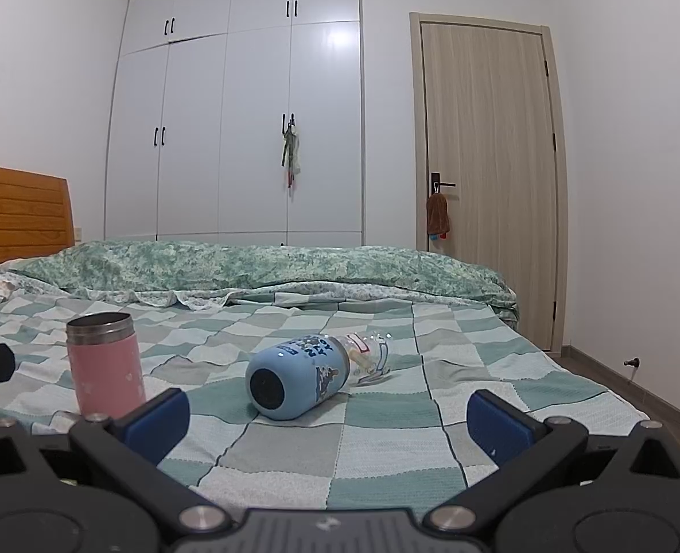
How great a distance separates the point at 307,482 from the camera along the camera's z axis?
294mm

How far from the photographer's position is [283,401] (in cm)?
41.9

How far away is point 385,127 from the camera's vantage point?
232.0 cm

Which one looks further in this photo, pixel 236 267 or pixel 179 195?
pixel 179 195

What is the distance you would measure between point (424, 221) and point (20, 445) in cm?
235.3

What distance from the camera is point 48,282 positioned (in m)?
1.270

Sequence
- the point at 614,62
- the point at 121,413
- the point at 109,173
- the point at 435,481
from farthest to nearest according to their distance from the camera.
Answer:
1. the point at 109,173
2. the point at 614,62
3. the point at 121,413
4. the point at 435,481

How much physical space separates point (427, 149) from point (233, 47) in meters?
1.377

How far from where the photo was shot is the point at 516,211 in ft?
7.477

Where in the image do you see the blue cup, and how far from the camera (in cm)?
(296, 376), 42.1 cm

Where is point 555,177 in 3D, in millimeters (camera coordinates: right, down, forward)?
(1267, -592, 2243)

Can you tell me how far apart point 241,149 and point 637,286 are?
222.7 centimetres

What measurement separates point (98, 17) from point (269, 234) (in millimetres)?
1966

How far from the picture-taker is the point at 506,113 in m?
2.247

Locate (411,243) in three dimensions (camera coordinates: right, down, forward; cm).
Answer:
(39.4, -18.5, 234.6)

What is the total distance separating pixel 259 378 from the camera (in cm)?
43.0

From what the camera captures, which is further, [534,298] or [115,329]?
[534,298]

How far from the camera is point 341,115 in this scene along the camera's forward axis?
2.337m
